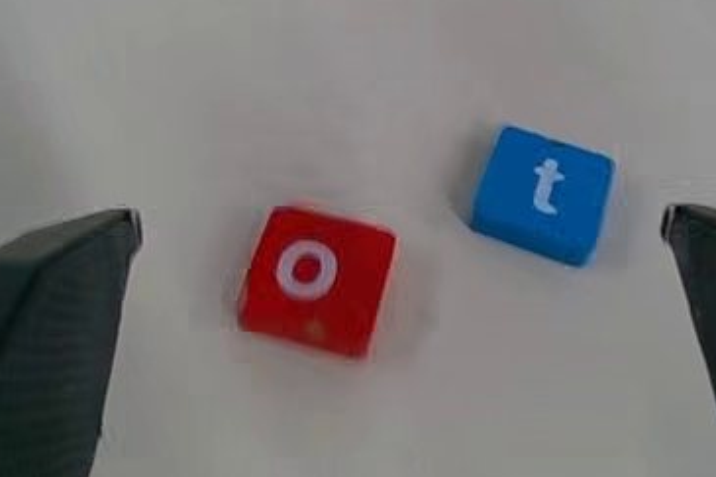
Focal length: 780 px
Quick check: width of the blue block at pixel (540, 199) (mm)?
31 mm

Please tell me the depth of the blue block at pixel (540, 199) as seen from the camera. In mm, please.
198 mm

